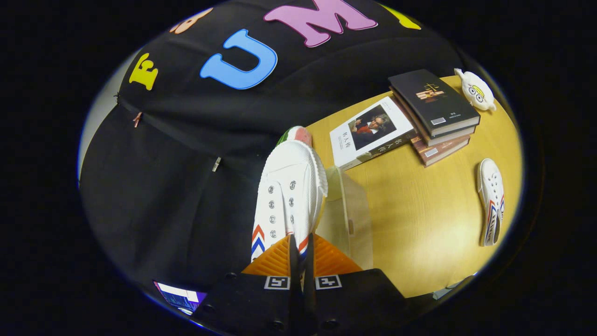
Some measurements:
Which one is deeper in the image, the surface at (253, 171) or the surface at (228, 99)?
the surface at (253, 171)
What's the z-distance of the surface at (262, 272) from the camera?
7.6cm
Depth of the surface at (382, 156) from the viewer?
41.4cm
Work out how much farther the surface at (417, 148) lies from the camera than the surface at (424, 233) does.
5.9cm
20cm — is the surface at (333, 255) closer than that to the camera? (Y/N)
Y
